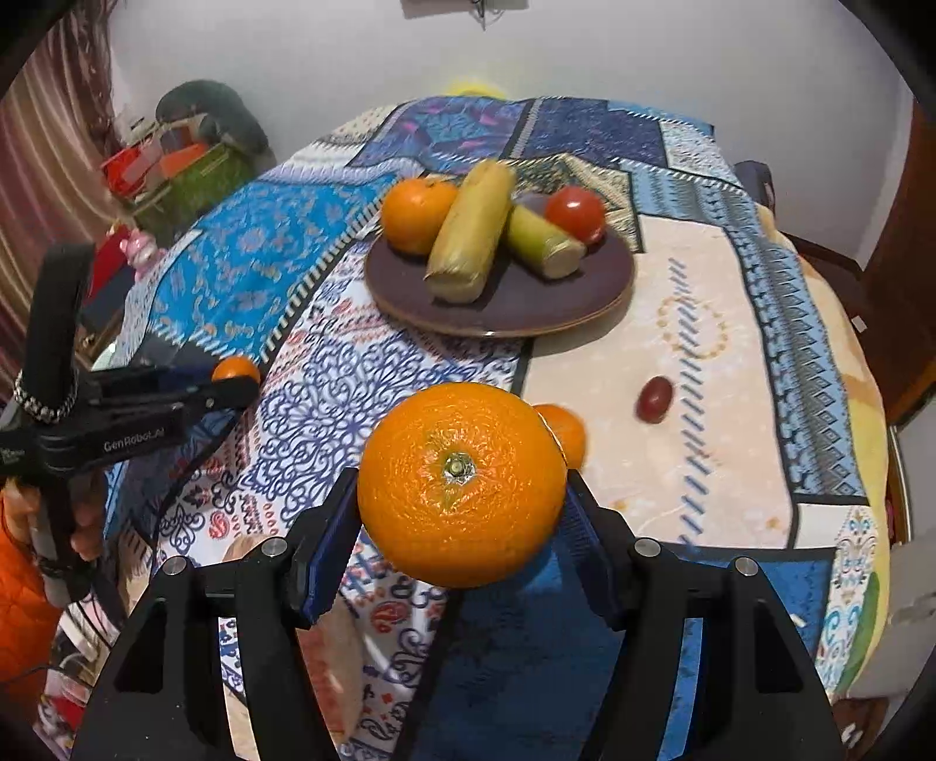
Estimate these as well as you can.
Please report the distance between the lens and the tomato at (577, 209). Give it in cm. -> 22.6 cm
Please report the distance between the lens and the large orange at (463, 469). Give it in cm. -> 8.8 cm
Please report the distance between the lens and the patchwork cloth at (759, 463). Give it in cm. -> 14.6 cm
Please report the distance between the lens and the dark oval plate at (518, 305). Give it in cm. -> 22.0 cm
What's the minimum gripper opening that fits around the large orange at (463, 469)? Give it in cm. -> 5.7 cm
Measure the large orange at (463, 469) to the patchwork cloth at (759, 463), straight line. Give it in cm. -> 17.7 cm
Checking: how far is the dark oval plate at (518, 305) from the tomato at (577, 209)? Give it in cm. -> 8.9 cm
